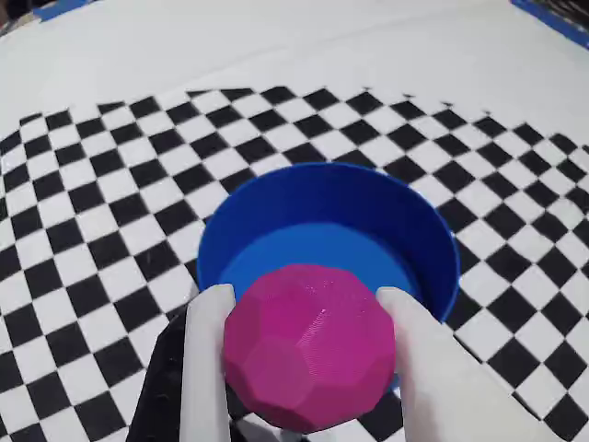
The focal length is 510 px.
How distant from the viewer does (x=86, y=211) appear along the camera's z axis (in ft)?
0.809

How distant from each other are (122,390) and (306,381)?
140 mm

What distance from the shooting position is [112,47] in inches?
14.38

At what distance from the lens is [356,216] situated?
244 millimetres

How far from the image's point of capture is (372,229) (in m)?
0.246

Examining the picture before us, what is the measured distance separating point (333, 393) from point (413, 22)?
39.3cm

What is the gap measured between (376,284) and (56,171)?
199 millimetres

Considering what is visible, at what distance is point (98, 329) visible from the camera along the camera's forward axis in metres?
0.202

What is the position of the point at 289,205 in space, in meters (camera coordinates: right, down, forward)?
(-0.019, -0.005, 0.239)

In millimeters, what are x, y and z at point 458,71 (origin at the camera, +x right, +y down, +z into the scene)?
(98, -111, 361)

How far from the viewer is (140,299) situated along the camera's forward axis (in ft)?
0.705

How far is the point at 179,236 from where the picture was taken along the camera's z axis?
241 mm

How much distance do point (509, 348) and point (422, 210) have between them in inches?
2.93

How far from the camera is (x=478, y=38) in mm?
405

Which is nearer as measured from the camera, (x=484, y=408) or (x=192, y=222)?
(x=484, y=408)

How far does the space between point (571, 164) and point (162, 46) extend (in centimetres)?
31.9

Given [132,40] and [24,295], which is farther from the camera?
[132,40]

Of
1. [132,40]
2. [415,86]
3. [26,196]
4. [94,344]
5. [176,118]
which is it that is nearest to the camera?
[94,344]

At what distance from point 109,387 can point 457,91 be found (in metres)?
0.291

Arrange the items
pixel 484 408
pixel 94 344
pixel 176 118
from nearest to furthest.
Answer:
pixel 484 408, pixel 94 344, pixel 176 118

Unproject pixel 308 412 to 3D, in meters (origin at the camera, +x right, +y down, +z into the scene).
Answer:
(-0.004, 0.034, 0.081)

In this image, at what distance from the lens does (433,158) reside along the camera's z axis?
288 millimetres

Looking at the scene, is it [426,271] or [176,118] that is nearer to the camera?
[426,271]
